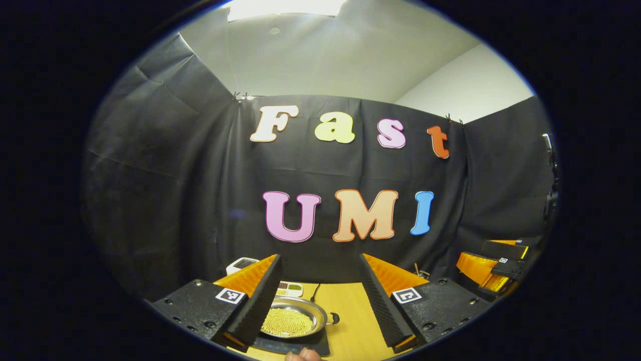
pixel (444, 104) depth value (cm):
86.1
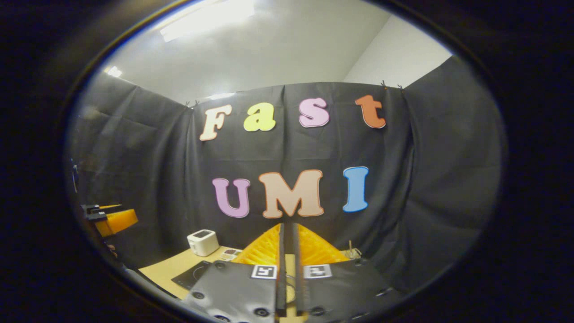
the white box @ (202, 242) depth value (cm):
64.6
